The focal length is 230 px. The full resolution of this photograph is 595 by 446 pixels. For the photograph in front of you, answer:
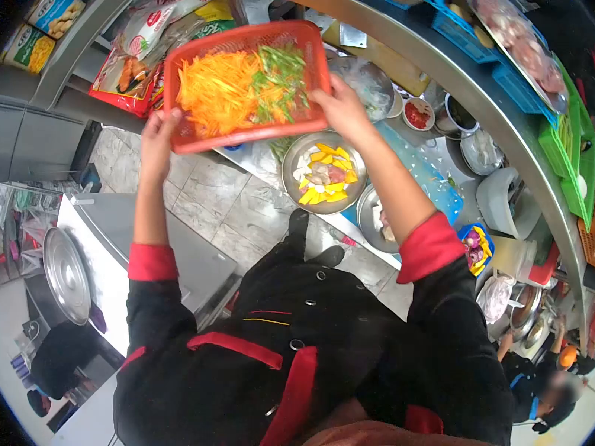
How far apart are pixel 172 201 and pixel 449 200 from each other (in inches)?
65.40

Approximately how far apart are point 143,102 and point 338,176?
1.753 feet

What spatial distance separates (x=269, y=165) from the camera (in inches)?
24.96

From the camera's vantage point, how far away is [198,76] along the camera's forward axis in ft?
1.12

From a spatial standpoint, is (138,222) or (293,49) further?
(293,49)

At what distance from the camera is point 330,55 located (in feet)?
1.89

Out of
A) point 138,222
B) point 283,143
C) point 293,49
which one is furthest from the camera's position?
point 283,143

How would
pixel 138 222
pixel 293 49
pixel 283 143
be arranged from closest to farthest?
pixel 138 222 → pixel 293 49 → pixel 283 143

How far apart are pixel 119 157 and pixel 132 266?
1.81m

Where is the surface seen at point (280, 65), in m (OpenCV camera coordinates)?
(-0.037, -0.312, 0.376)

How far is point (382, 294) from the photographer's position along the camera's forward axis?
1.56 metres

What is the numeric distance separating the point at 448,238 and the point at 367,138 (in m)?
0.19

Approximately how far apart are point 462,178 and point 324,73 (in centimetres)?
61.7

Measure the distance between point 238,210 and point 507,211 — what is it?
1446 millimetres

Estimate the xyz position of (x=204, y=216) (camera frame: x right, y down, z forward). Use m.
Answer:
(-0.660, -0.046, 1.532)

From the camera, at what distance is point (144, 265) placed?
31.7cm

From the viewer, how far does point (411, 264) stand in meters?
0.32

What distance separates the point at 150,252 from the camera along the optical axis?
32.4 cm

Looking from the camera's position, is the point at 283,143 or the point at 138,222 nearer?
the point at 138,222

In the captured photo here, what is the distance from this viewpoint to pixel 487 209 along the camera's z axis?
577mm

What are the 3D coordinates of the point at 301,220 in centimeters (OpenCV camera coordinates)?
(2.4, -1.8, 143.2)

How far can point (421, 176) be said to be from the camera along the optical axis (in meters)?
0.61
